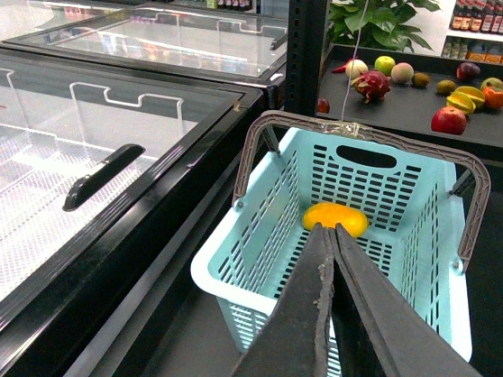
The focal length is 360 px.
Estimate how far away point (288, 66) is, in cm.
86.7
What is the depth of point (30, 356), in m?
0.34
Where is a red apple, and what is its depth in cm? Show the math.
Pixel: (449, 120)
Edge pixels: (432, 117), (465, 122)
Size in pixels = sqrt((465 - 432)^2 + (122 - 117)^2) = 33 px
True size: about 9.2 cm
Distance = focal length * true size / size in pixels = 360 * 9.2 / 33 = 100.4 cm
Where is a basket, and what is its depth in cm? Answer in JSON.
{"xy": [406, 192], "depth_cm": 64.5}
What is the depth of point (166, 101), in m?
0.92
